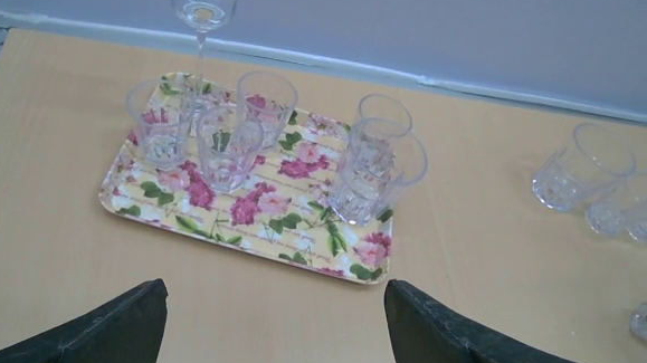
1. What is the remaining forward travel for the fingers to reach the flowered tray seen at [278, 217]?
A) 13.4 cm
B) 22.7 cm
B
